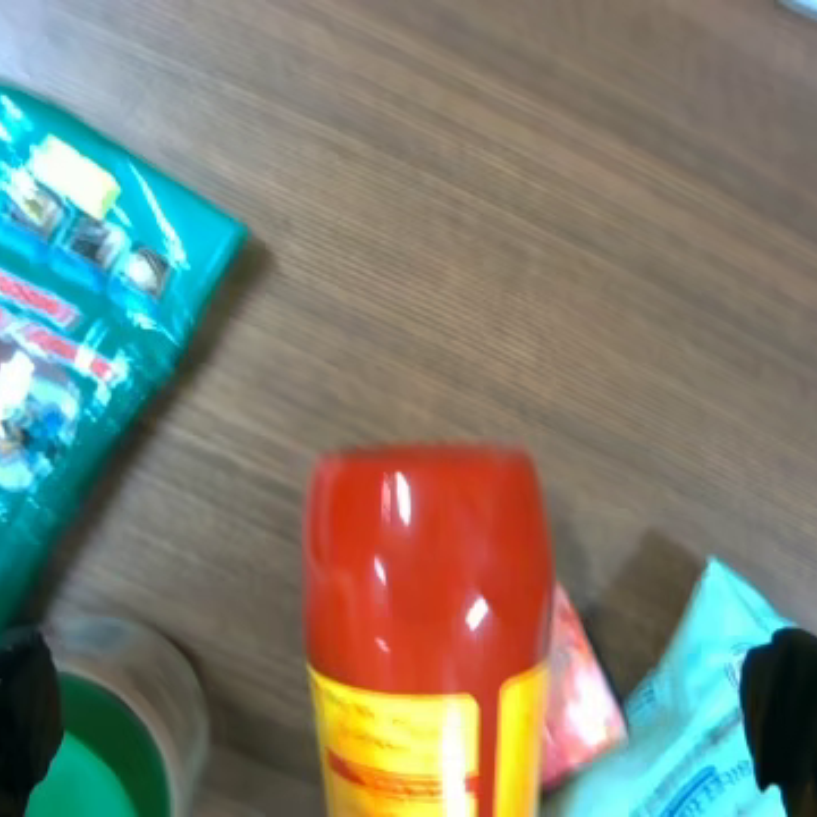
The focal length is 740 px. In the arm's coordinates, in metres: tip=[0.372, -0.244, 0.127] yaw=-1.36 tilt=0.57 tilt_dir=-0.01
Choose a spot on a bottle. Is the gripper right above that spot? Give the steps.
Bottle: at (427, 552)
Where the gripper would land: (367, 596)
Offset right in the image ≈ 0.012 m
Offset up in the image ≈ 0.010 m
Image right, in the arm's axes = (cos(yaw), sin(yaw)) = (cos(-1.36), sin(-1.36)) = (0.209, -0.978)
Image up, in the arm's axes = (-sin(yaw), cos(yaw)) = (0.978, 0.209)
Move = offset right × image right + offset up × image up = 0.012 × (0.209, -0.978) + 0.010 × (0.978, 0.209) = (0.012, -0.010) m
Target = tip + move = (0.372, -0.244) + (0.012, -0.010) = (0.384, -0.254) m
Length of the move = √(0.012² + (-0.010)²) = 0.016 m
Lined up (within 0.02 m)? 0.016 < 0.02, so yes
